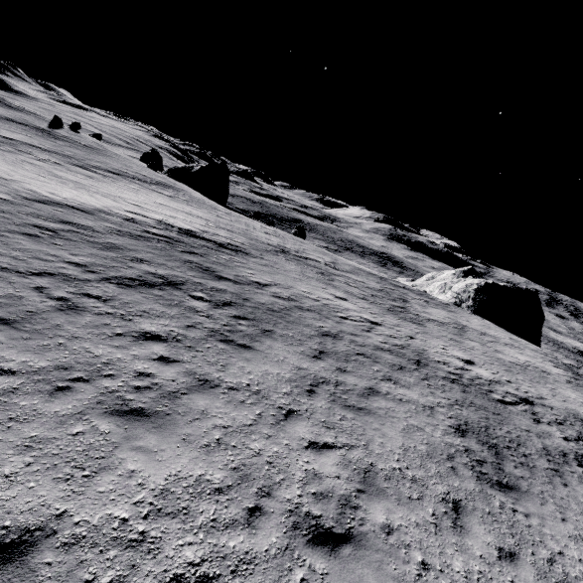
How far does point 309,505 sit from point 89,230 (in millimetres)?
14107

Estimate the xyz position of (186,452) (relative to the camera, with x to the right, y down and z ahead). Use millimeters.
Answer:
(-1880, 2876, 5697)

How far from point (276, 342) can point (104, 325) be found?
17.3 feet

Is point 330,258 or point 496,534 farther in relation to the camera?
point 330,258

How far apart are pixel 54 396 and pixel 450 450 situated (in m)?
9.70

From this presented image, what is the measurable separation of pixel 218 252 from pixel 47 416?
1444 cm

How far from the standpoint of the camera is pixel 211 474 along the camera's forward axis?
216 inches

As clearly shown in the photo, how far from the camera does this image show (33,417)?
5.19 meters

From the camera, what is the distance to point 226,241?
22.6 metres

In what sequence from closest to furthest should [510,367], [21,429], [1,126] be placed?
[21,429]
[510,367]
[1,126]

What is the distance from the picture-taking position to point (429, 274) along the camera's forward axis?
52.5 m

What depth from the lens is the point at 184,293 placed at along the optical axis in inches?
466

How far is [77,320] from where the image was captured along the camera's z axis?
7953 millimetres

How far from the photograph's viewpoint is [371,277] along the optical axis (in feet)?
103

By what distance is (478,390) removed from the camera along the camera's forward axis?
46.8 feet

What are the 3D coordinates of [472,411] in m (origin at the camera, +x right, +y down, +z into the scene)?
(6.76, 4.49, 11.98)

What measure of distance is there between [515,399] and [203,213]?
26.9 m

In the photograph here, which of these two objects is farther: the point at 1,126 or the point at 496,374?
the point at 1,126

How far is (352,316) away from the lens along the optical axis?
57.2ft

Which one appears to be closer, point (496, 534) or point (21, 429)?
point (21, 429)

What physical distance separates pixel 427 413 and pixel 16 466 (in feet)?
34.2

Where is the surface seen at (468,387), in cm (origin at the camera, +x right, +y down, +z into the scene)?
(781, 425, 1414)

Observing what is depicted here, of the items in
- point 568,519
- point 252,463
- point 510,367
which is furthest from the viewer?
point 510,367
